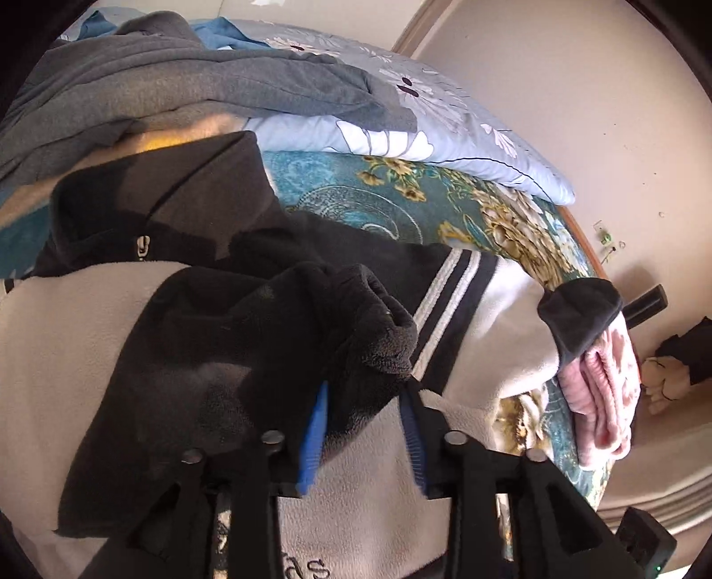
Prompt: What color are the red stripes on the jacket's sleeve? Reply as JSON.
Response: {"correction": "The stripes are not red", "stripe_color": "white"}

Prompt: Distance of the spot at (489,193) from the lens in inches? Answer in a sentence.
Response: The spot at (489,193) has a depth from the camera of 16.5 inches.

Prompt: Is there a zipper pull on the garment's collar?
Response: Yes, there is.

Prompt: Is it the case that the spot at (170,502) lies farther from the camera than the spot at (342,116)?
Response: No

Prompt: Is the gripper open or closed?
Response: The gripper is open, with a gap between its jaws.

Prompt: Depth reading at the pale blue quilt at pixel (445,134) in inches? Answer in a sentence.
Response: The pale blue quilt at pixel (445,134) has a depth from the camera of 12.8 inches.

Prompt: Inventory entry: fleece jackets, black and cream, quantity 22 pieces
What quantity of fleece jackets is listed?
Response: 22 pieces

